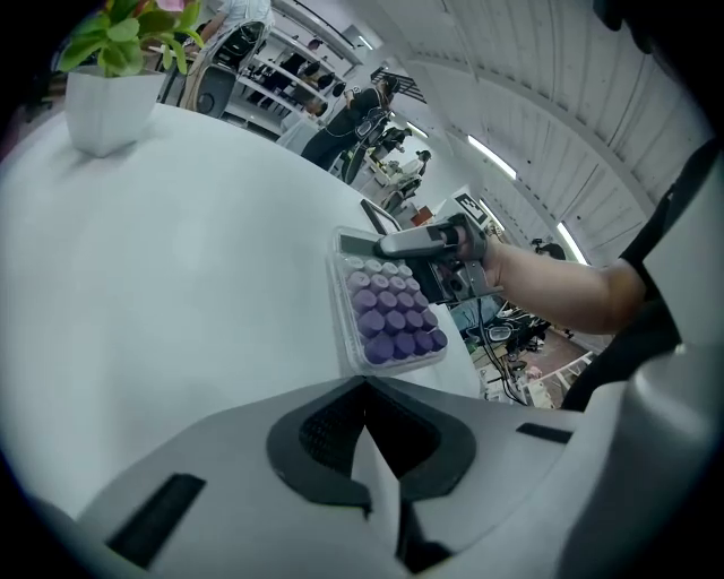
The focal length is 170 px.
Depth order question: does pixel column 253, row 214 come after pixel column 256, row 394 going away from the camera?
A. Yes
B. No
A
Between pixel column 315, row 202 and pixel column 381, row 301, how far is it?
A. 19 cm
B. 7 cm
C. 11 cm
A
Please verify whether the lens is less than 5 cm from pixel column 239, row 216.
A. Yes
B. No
B
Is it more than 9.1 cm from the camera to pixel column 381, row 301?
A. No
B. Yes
B
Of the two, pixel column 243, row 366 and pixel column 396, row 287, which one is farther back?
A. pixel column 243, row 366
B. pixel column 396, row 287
B
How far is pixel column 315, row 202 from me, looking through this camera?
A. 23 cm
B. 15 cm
A
